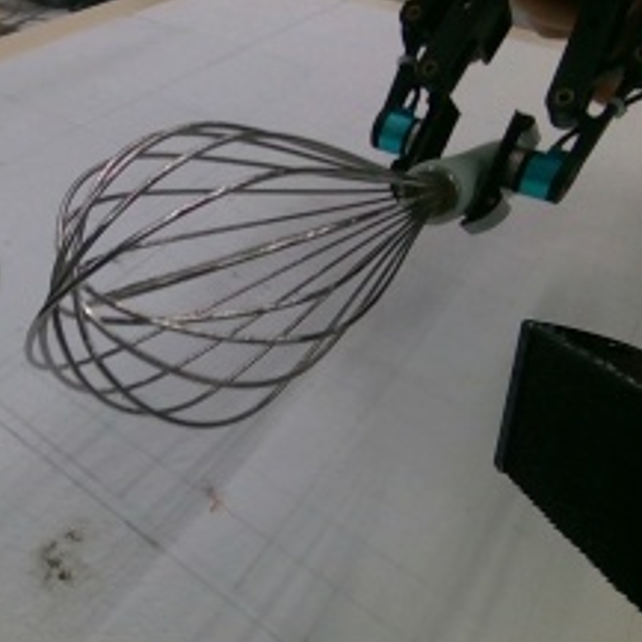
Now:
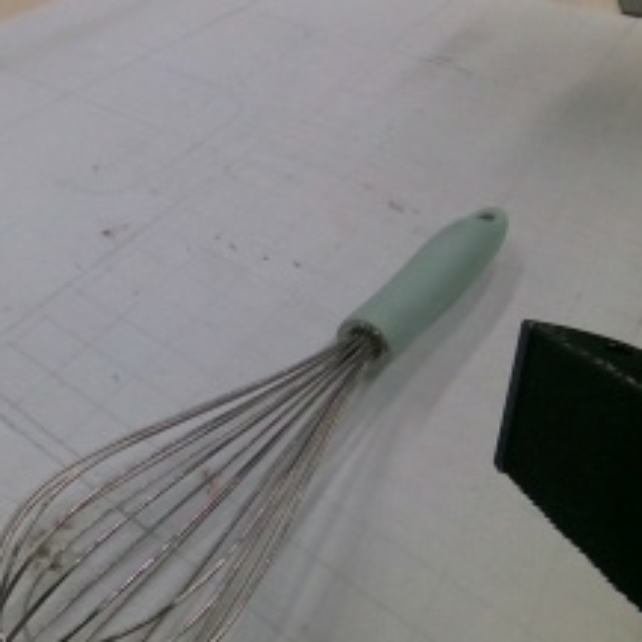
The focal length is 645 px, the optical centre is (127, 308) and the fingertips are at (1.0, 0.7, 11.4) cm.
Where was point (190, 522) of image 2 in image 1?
[197, 537]
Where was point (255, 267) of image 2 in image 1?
[258, 295]
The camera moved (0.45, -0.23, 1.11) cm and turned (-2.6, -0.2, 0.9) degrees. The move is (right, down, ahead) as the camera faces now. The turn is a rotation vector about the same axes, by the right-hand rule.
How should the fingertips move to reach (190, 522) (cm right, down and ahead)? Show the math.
In image 1: (197, 537)
Lens distortion: small
Without the rotation = (197, 537) rotated by (2.6, 0.2, -0.9) degrees = (202, 504)
Shift in y = 504 - 522 = -18 px
Pixels from centre = 504 - 308 = 196 px
Depth = (focal length * move down - pixels from centre * move ahead) / shift = (645 * (-0.23) - 196 * 1.11) / (-18) = (-148.35 - 217.56) / (-18) = -365.91 / (-18) = 20.3 cm
Right of the camera = (x - centre x) * depth / focal length = (190 - 127) * 20.3 / 645 = 2.0 cm
Down from the camera = (y - centre y) * depth / focal length = (522 - 308) * 20.3 / 645 = 6.7 cm
Offset = (right, down, depth) - fingertips = (2.0, 6.7, 20.3) - (1.0, 0.7, 11.4) = (1.0, 6.0, 8.9) cm
Between the fingers? no
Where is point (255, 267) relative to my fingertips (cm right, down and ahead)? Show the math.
In image 1: (258, 295)
Lens distortion: small
Without the rotation = (258, 295) rotated by (2.6, 0.2, -0.9) degrees = (260, 264)
Shift in x = 260 - 255 = 5 px, too small to triangulate
Estimated depth: about 28.9 cm
Right of the camera = (x - centre x) * depth / focal length = (255 - 127) * 28.9 / 645 = 5.7 cm
Down from the camera = (y - centre y) * depth / focal length = (267 - 308) * 28.9 / 645 = -1.8 cm
Offset = (right, down, depth) - fingertips = (5.7, -1.8, 28.9) - (1.0, 0.7, 11.4) = (4.7, -2.5, 17.5) cm
Between the fingers? no
